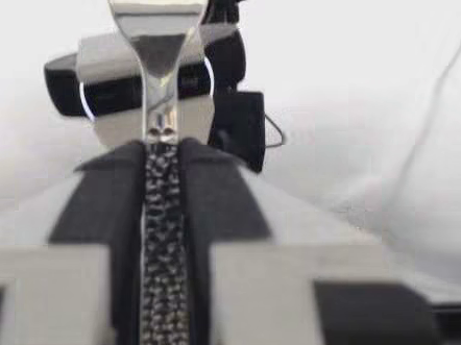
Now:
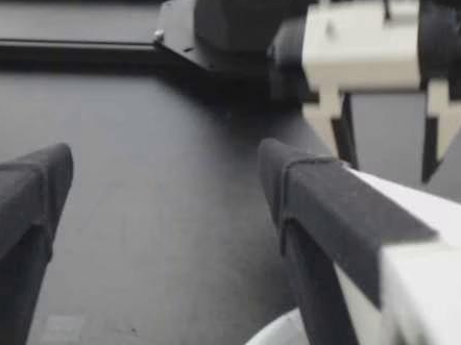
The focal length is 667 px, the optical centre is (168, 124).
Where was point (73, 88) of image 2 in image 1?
out of view
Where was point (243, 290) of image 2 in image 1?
out of view
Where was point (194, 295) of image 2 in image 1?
out of view
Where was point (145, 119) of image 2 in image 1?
out of view
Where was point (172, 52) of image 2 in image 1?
out of view
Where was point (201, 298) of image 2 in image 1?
out of view
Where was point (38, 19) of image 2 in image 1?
out of view
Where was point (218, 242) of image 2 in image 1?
out of view
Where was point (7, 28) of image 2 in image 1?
out of view
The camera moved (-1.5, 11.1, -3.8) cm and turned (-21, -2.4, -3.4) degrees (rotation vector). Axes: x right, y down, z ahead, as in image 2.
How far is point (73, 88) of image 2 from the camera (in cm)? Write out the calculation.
In image 1: out of view, so can't triangulate
Depth by eye ≈ 63.5 cm
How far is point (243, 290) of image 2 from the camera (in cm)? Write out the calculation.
In image 1: out of view, so can't triangulate
Depth by eye ≈ 42.5 cm
